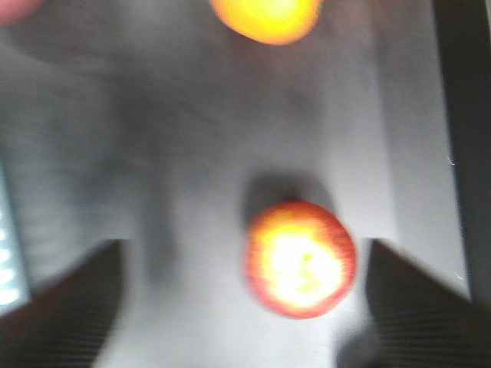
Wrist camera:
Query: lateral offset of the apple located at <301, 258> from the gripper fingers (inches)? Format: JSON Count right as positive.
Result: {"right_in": 1.3}
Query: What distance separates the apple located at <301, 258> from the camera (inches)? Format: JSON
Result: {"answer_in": 8.0}
